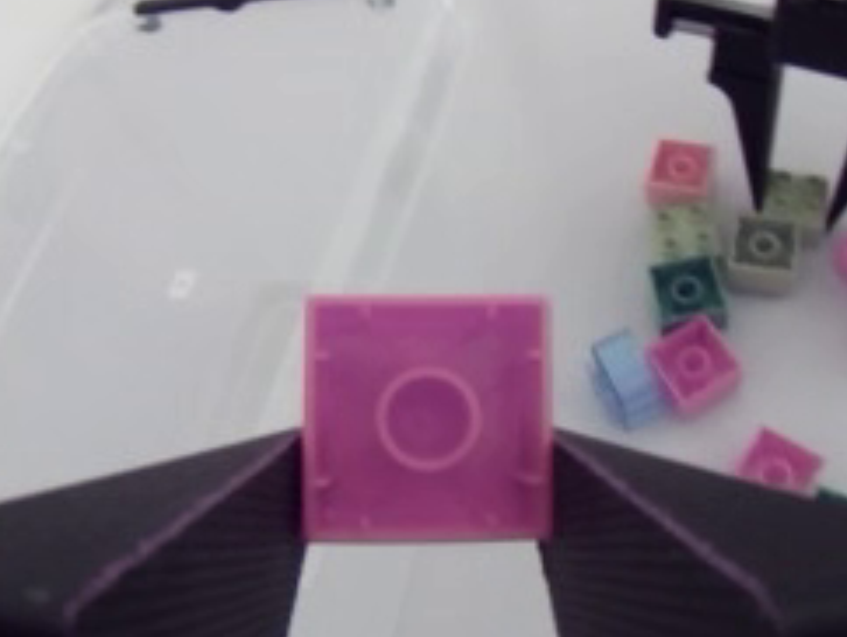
How wide does the hand have to open to take the pink square brick at pixel (428, 365) (cm)? Leave out the unit. 3.0
I'm trying to figure out if the pink square brick at pixel (428, 365) or the green brick at pixel (684, 281) is closer to the camera. Which? pink square brick
